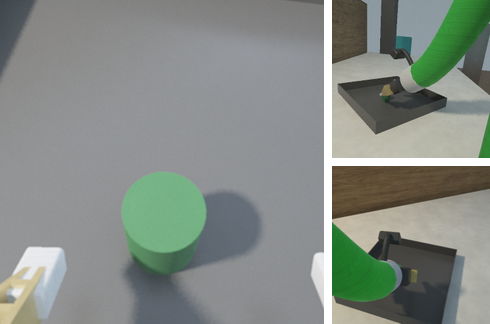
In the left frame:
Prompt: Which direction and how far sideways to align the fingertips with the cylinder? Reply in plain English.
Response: 0.8 cm to the left to line up with the cylinder.

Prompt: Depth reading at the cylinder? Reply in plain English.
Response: It's about 13.0 cm away.

